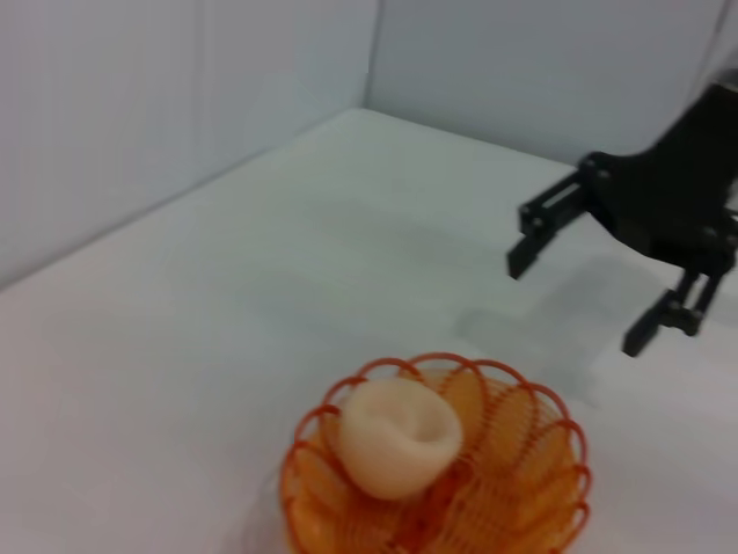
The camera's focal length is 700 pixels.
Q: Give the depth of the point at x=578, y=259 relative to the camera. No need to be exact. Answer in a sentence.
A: The distance from the camera to the point at x=578, y=259 is 26 in.
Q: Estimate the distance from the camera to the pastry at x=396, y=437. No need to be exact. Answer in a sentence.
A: Looking through the camera, the pastry at x=396, y=437 is about 13 in away.
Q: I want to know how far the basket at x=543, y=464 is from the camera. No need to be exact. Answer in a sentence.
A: From the viewpoint of this photo, the basket at x=543, y=464 is 14 in away.
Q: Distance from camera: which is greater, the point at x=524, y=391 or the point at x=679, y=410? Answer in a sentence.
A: Of the point at x=524, y=391 and the point at x=679, y=410, the more remote from the camera is the point at x=679, y=410.
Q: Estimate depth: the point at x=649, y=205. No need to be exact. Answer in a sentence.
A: The distance between the lens and the point at x=649, y=205 is 15 in.
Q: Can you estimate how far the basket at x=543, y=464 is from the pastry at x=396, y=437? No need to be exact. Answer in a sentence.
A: distance from the pastry at x=396, y=437 to the basket at x=543, y=464 is roughly 3 in
